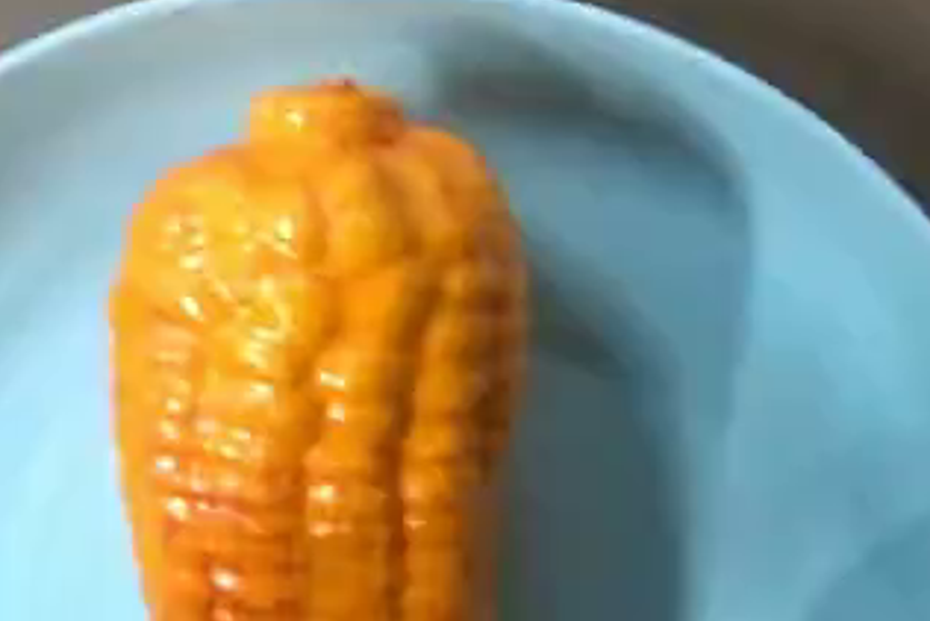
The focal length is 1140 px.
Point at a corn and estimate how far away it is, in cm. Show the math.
Location: (328, 525)
Edges: (136, 565), (484, 565)
Apparent span = 484 − 136 = 348 px
Actual span ≈ 3.7 cm
Distance from the camera = focal length × actual span / apparent span = 1140 × 3.7 / 348 = 12.1 cm
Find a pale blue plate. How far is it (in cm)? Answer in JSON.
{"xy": [866, 525], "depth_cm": 16.4}
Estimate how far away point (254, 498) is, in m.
0.11
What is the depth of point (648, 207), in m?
0.15
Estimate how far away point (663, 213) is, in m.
0.15
